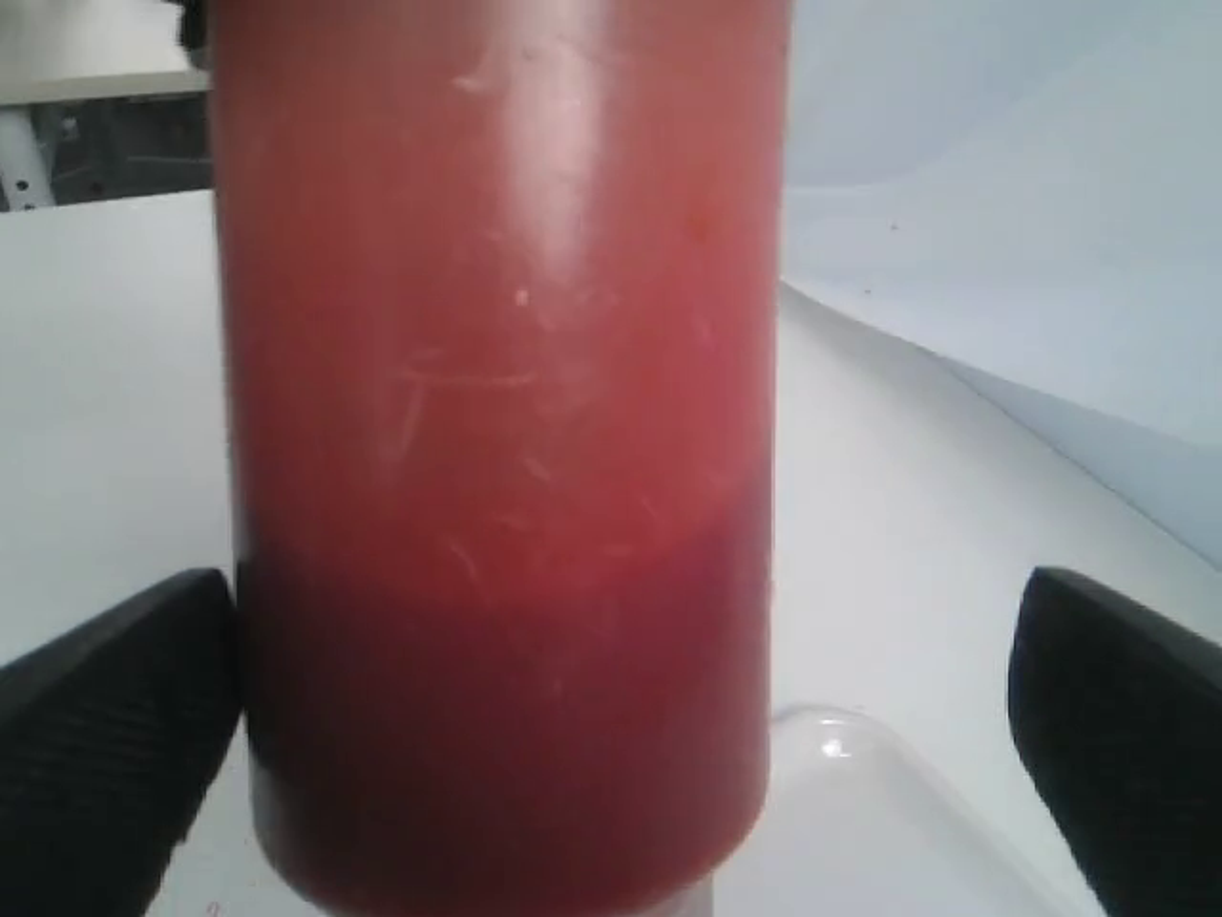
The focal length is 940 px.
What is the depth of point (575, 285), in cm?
8.8
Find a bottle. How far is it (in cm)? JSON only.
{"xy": [499, 383], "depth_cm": 8.8}
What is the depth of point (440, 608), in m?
0.091
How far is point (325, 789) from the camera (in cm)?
9.9
